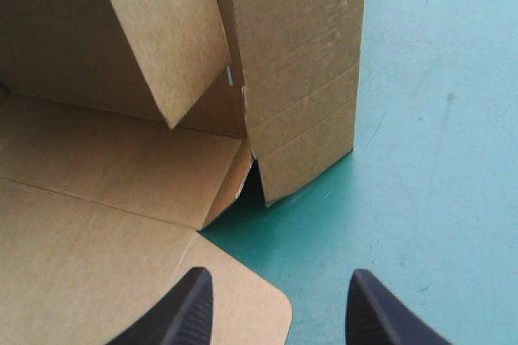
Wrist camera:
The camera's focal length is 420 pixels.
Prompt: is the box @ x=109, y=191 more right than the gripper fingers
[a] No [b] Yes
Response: a

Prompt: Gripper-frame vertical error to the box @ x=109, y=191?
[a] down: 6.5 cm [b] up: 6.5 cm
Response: a

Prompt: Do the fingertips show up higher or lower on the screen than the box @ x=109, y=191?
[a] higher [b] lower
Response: b

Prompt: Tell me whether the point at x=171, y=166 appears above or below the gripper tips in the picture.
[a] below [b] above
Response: b

